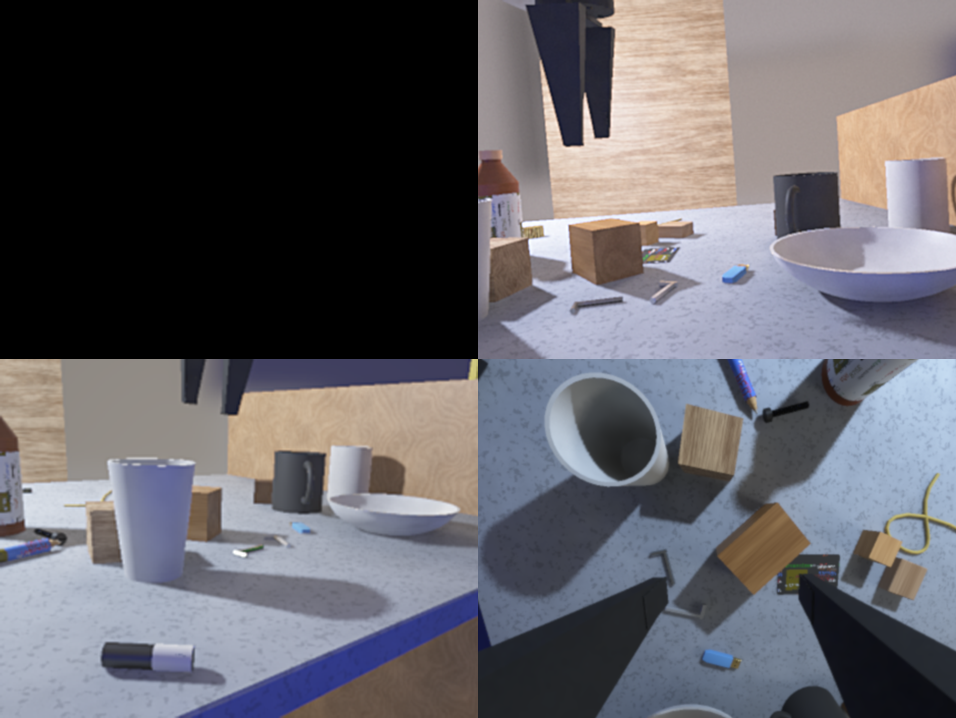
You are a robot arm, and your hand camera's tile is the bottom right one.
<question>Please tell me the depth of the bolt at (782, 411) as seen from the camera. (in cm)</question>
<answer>I'd say 27.0 cm.</answer>
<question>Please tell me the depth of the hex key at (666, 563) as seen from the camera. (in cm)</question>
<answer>I'd say 29.3 cm.</answer>
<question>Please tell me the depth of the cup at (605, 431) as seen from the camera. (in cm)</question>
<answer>I'd say 24.1 cm.</answer>
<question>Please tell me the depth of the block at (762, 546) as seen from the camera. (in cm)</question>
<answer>I'd say 23.8 cm.</answer>
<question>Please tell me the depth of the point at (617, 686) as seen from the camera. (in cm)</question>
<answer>I'd say 31.5 cm.</answer>
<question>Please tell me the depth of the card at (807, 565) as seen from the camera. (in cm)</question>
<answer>I'd say 30.1 cm.</answer>
